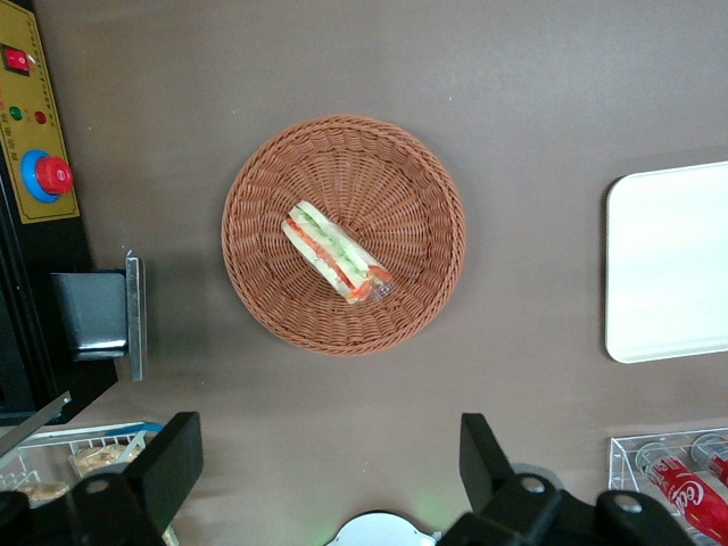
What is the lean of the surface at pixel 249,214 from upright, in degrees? 32°
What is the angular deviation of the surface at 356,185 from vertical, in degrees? 84°
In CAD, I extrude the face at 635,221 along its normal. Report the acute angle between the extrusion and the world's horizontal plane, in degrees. 89°
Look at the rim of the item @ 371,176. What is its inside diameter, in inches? 10.8 in
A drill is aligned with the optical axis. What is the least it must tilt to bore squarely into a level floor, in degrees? 15°
